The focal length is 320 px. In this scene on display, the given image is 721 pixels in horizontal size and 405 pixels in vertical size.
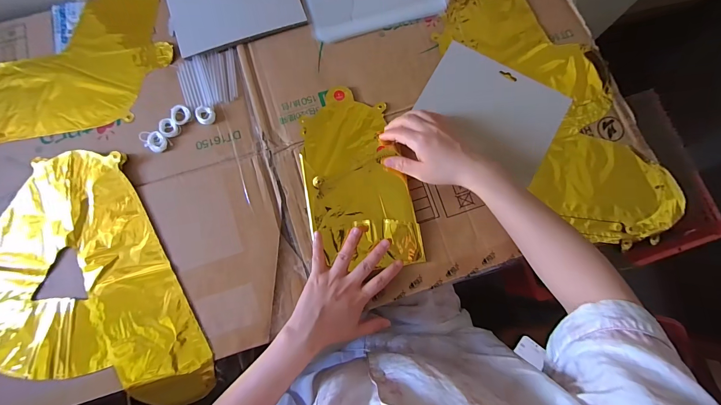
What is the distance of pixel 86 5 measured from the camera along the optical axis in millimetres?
513

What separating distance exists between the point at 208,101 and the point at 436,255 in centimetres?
39.2

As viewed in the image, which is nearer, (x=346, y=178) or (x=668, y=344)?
(x=668, y=344)

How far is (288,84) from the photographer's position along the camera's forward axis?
47.1 cm

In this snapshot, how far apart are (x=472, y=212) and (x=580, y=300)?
15.6 centimetres

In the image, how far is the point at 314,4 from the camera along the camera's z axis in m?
0.487

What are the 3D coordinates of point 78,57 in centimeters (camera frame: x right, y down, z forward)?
(-42.4, -21.9, 47.7)

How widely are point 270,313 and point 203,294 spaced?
0.093 m

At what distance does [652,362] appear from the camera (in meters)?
0.267

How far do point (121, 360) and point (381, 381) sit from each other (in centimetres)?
33.1

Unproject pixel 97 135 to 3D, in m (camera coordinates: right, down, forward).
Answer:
(-0.377, -0.096, 0.455)

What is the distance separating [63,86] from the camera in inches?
18.57

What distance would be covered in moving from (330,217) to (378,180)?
8.4 cm

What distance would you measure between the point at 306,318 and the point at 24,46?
603 millimetres

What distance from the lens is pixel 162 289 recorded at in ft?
1.365

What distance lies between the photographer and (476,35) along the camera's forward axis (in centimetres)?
50.1

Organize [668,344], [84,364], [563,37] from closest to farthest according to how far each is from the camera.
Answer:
[668,344], [84,364], [563,37]

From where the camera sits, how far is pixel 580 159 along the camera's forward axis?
0.451 meters

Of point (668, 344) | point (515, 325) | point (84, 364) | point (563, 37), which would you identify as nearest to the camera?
point (668, 344)

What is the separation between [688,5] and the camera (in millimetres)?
1354

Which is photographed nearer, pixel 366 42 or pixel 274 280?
pixel 274 280

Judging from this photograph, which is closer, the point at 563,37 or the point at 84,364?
the point at 84,364

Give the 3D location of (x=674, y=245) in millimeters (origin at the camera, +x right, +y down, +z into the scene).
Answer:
(703, 96, 709)
